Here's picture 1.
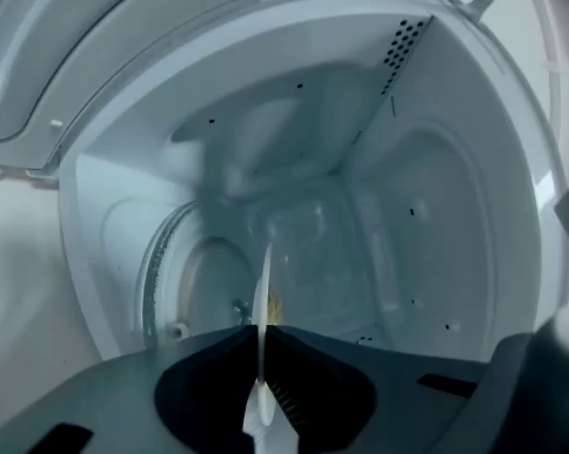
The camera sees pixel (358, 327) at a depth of 27.6 cm.
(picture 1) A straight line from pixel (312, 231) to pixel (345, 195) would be 8.2 cm long.
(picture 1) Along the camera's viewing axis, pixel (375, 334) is 26.5 cm out.
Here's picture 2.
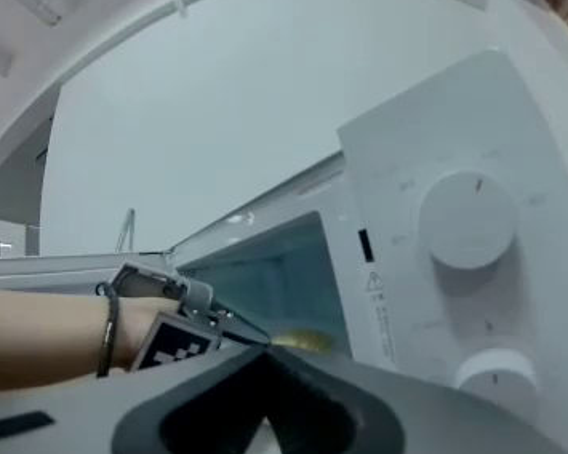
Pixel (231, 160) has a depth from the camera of 77.5 cm.
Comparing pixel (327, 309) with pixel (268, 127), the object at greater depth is pixel (268, 127).
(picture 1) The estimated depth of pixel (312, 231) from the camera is 30.2 cm.
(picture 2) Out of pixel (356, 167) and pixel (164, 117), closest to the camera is pixel (356, 167).
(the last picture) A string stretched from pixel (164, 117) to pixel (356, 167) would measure 100.9 cm.
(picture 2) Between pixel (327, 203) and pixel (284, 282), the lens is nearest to pixel (327, 203).
